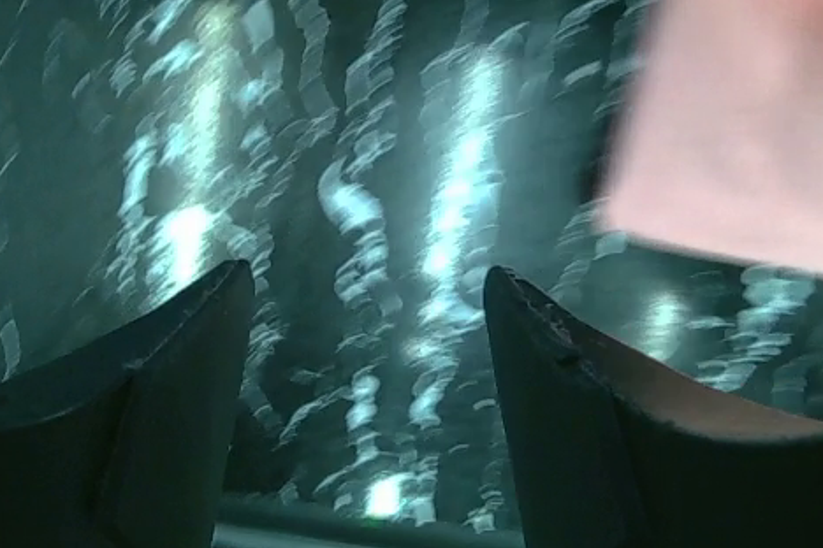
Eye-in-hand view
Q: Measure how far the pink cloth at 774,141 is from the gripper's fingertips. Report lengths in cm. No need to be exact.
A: ~25 cm
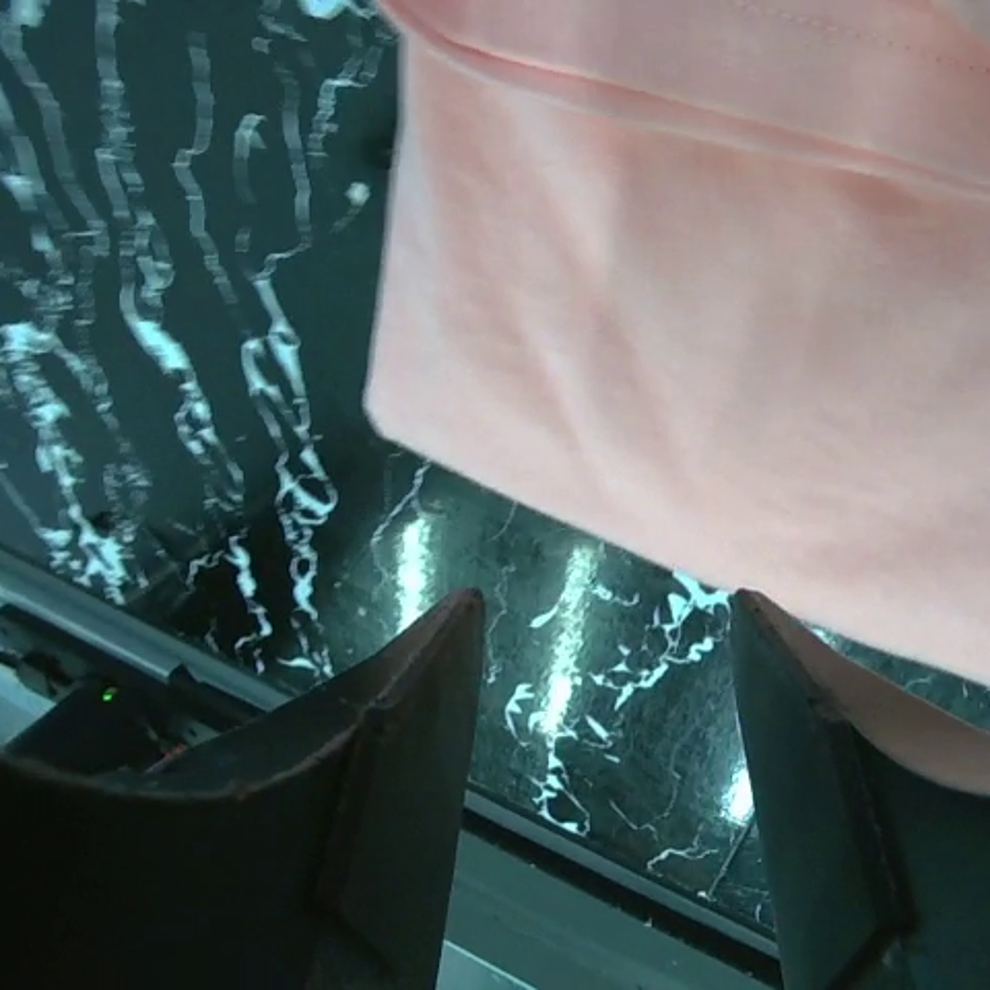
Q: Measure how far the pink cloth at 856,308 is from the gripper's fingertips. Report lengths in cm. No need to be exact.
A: ~9 cm
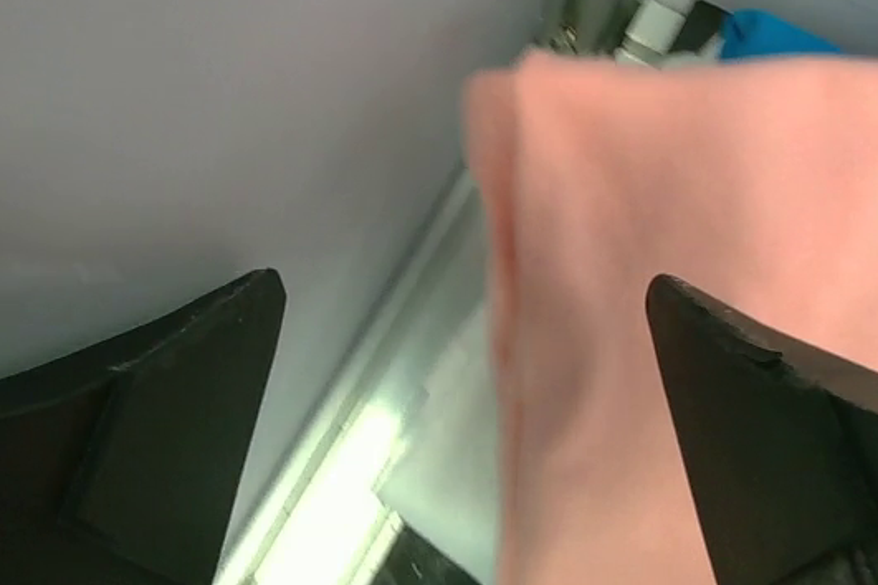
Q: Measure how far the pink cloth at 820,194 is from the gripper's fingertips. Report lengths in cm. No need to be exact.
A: ~10 cm
